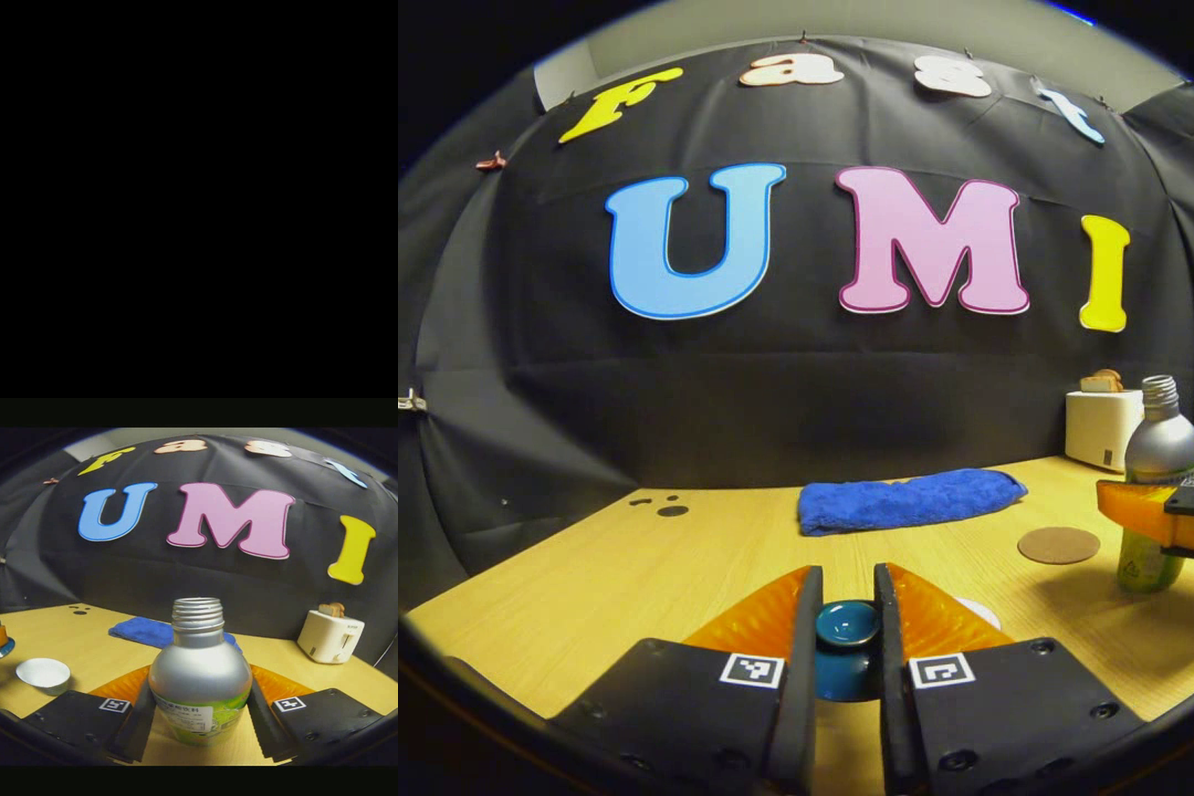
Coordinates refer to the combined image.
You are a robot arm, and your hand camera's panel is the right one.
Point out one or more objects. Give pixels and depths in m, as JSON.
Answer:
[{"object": "white toaster", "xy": [1100, 426], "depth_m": 0.475}, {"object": "round brown coaster", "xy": [1057, 546], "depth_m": 0.266}, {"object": "folded blue towel", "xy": [907, 500], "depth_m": 0.456}, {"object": "teal teacup lid", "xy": [848, 626], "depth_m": 0.090}, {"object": "wooden table", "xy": [640, 575], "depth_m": 0.312}]

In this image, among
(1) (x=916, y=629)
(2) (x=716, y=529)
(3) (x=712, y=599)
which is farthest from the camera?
(2) (x=716, y=529)

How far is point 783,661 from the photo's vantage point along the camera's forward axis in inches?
2.35

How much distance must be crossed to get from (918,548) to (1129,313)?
0.76 meters

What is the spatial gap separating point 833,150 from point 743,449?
2.190 ft

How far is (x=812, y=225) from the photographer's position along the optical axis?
54.1 centimetres

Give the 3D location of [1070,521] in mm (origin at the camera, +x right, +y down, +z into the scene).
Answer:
(330, 174, 310)

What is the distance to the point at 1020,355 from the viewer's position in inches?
22.27

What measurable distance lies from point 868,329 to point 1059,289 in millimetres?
412

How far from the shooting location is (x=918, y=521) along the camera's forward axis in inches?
16.28

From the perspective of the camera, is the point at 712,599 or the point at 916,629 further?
the point at 712,599

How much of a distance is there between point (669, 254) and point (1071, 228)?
807mm

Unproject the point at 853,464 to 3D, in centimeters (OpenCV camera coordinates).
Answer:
(10.2, 13.8, 62.4)

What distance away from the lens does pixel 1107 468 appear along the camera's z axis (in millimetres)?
454

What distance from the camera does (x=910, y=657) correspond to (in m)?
0.06

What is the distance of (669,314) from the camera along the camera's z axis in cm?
55.2

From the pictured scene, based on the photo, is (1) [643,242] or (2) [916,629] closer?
(2) [916,629]

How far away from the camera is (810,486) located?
1.921ft
